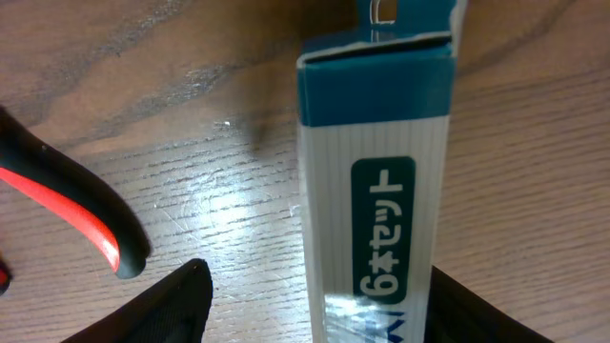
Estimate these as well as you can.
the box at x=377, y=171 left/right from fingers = right by 0.4 in
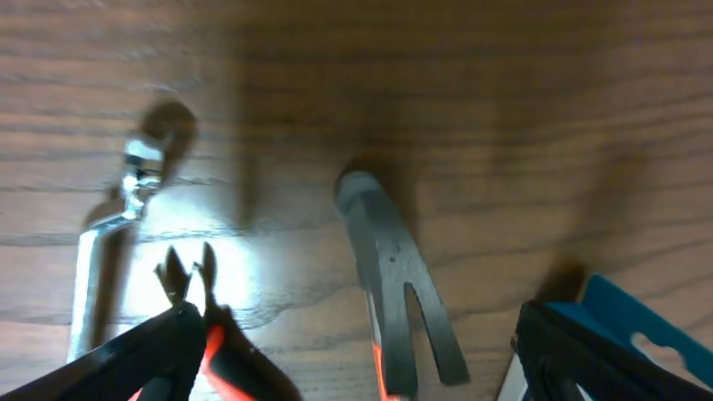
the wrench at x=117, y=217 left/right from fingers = left by 2.5 in
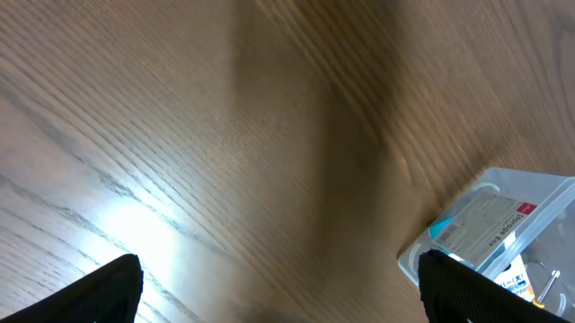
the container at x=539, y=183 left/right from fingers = right by 9.3 in
